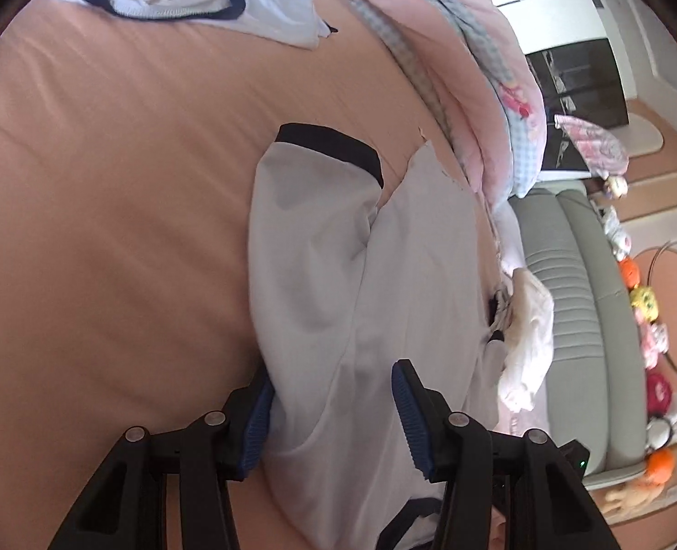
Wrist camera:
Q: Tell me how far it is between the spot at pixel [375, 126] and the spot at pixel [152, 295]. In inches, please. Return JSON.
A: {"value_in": 10.7}
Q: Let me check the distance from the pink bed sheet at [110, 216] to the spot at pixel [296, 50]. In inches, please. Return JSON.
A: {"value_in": 8.8}
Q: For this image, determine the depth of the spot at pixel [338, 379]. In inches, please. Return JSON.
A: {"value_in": 5.0}
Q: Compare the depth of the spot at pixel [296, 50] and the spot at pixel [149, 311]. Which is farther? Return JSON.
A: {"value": "spot at pixel [296, 50]"}
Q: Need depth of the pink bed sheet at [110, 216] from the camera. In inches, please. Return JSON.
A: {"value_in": 2.9}
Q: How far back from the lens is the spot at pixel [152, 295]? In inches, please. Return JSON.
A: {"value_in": 3.2}
